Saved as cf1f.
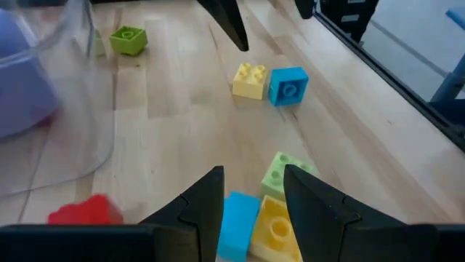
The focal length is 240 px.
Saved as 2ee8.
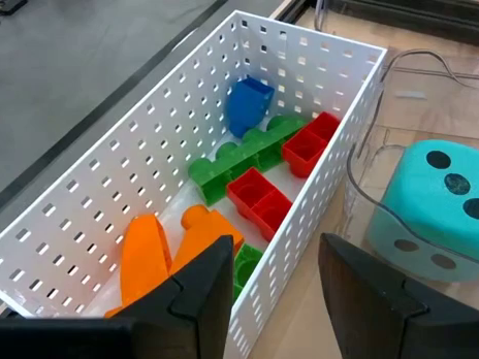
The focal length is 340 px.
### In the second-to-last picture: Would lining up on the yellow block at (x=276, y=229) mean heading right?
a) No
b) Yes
b

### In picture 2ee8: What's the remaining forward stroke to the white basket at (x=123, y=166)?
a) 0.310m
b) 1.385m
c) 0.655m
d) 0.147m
d

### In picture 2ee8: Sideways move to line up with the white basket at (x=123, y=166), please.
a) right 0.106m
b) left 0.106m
b

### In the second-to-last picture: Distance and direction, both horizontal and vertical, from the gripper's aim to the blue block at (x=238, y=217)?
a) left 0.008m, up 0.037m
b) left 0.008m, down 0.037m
b

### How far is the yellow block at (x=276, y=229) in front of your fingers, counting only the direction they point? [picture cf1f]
0.018m

